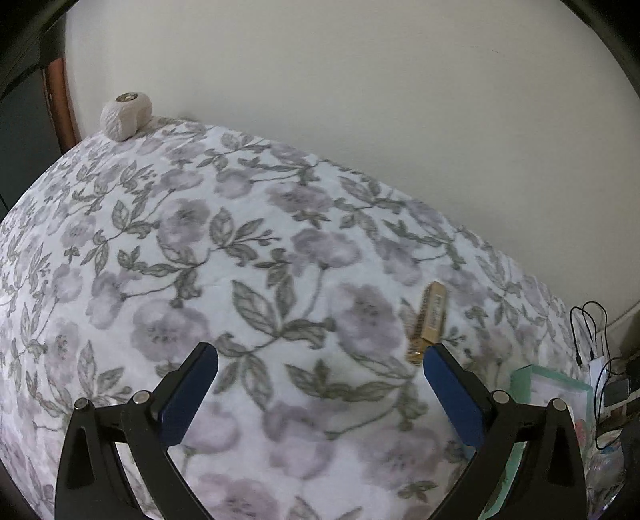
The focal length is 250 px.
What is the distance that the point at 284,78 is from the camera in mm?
284

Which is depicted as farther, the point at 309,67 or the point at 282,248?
the point at 309,67

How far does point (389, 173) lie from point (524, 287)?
0.27 m

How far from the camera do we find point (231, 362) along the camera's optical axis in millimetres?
165

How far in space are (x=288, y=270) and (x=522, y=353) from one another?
0.943ft

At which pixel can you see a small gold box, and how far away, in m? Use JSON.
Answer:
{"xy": [430, 320], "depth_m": 0.192}

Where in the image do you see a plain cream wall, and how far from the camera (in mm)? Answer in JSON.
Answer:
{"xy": [360, 80], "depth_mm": 252}

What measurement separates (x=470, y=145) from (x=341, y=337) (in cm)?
29.8

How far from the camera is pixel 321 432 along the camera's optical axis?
149mm

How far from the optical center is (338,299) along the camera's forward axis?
0.21m

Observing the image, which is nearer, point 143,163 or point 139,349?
point 139,349

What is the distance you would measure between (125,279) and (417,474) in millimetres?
307

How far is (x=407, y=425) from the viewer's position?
158 mm

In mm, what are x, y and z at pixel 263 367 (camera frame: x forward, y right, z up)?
(168, -41, -68)

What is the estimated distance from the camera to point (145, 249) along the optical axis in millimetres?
201

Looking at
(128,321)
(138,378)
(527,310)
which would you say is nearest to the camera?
(138,378)

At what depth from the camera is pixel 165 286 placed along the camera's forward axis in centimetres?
18.6

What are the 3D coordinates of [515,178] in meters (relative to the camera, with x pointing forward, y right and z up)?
(0.245, 0.278, 0.137)

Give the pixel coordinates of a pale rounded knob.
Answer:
[126,116]

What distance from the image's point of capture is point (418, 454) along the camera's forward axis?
0.476ft
